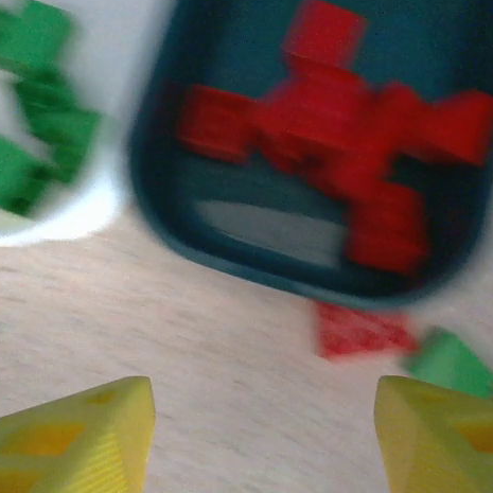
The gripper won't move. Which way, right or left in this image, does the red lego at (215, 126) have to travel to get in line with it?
right
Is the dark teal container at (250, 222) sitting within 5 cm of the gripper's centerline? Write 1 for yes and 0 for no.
1
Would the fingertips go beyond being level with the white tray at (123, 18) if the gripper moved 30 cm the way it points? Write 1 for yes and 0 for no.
1
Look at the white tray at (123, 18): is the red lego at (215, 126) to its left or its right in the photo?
right
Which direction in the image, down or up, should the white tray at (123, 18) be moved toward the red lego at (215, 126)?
down
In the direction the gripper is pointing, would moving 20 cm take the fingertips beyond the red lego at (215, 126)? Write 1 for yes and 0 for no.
1
